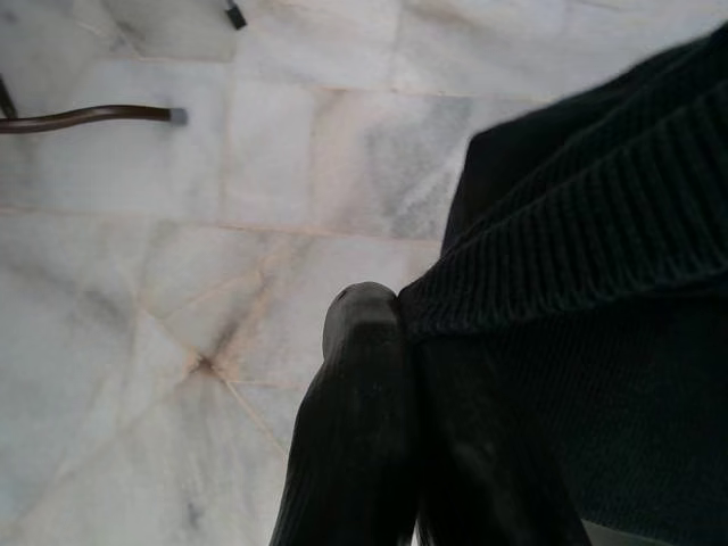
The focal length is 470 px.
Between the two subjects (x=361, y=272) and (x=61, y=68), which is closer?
(x=361, y=272)

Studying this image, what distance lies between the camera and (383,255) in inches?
27.85

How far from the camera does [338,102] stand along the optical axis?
749mm

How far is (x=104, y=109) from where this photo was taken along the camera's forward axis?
678 millimetres

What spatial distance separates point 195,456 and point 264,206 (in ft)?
1.28

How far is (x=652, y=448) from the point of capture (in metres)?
0.09

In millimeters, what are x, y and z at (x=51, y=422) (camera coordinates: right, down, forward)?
(-486, 229, 691)

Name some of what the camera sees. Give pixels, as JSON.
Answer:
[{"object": "ribbed black fabric", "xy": [592, 329]}]

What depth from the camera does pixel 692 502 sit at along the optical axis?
8.5 centimetres

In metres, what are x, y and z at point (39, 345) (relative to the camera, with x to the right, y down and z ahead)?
(-0.522, 0.116, 0.713)

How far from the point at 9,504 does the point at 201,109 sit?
670 millimetres

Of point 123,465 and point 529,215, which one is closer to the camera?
point 529,215

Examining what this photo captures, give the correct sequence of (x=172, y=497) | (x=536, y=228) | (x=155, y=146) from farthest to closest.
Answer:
(x=155, y=146) → (x=172, y=497) → (x=536, y=228)

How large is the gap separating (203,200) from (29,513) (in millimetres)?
528

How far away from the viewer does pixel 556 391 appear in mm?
85

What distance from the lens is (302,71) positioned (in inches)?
30.04

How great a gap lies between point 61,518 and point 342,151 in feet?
2.26

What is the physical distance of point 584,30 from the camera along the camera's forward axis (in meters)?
0.75
